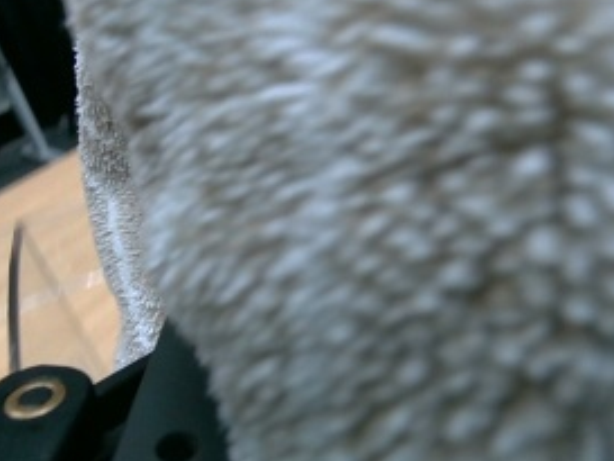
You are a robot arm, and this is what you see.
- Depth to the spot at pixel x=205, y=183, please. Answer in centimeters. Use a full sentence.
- The depth of the spot at pixel x=205, y=183 is 6.1 centimetres.
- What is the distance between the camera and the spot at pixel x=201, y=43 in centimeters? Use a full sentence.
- Looking through the camera, the spot at pixel x=201, y=43 is about 6.2 centimetres away.
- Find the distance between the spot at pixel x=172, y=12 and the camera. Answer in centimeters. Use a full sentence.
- The spot at pixel x=172, y=12 appears at a camera distance of 6.2 centimetres.
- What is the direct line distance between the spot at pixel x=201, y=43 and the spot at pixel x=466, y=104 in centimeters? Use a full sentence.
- The segment joining the spot at pixel x=201, y=43 and the spot at pixel x=466, y=104 has a length of 3.3 centimetres.
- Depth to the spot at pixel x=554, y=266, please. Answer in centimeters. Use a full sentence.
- From where the picture was taken, the spot at pixel x=554, y=266 is about 5.1 centimetres away.
